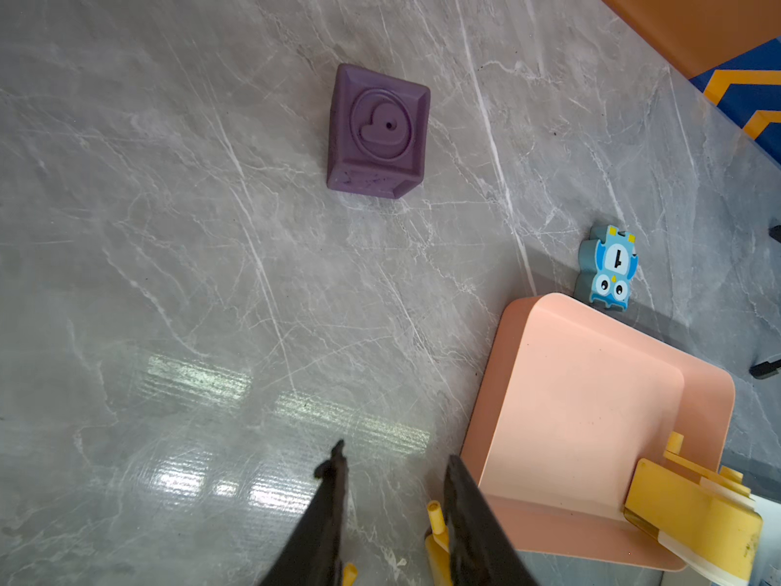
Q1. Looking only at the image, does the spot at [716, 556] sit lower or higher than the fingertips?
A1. Lower.

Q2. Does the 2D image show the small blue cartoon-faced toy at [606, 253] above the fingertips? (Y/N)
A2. Y.

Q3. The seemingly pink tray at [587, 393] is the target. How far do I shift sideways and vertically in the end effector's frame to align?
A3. 18.3 cm right / 14.2 cm down.

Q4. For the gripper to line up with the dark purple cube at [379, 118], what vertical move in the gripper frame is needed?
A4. 8.4 cm up.

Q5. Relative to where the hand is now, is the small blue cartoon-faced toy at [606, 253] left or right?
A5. Right.

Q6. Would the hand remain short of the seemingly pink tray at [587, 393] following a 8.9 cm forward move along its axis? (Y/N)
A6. Y.

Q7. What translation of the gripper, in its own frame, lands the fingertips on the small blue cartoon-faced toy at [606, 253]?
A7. 18.8 cm right / 2.0 cm down / 21.8 cm forward.

